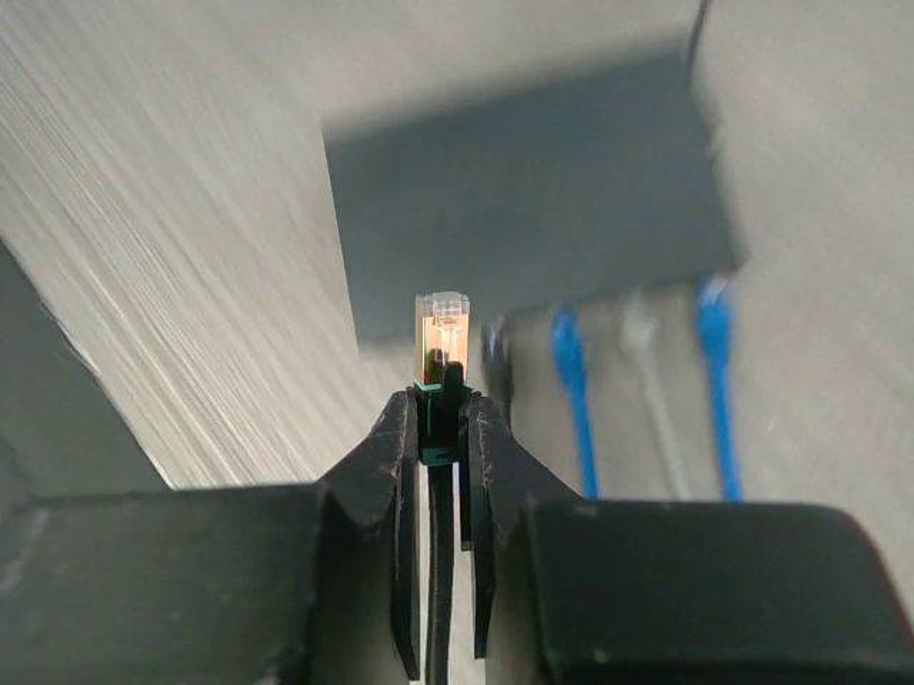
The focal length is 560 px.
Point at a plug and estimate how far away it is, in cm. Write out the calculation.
Pixel: (443, 331)
Edge pixels: (416, 336), (468, 338)
Size in the image = sqrt((468 - 416)^2 + (338 - 336)^2) = 52 px
Real size: about 1.3 cm
Depth = focal length * real size / size in the image = 560 * 1.3 / 52 = 14.0 cm
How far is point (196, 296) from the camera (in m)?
0.276
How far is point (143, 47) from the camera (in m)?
0.295
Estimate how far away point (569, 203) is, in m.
0.225
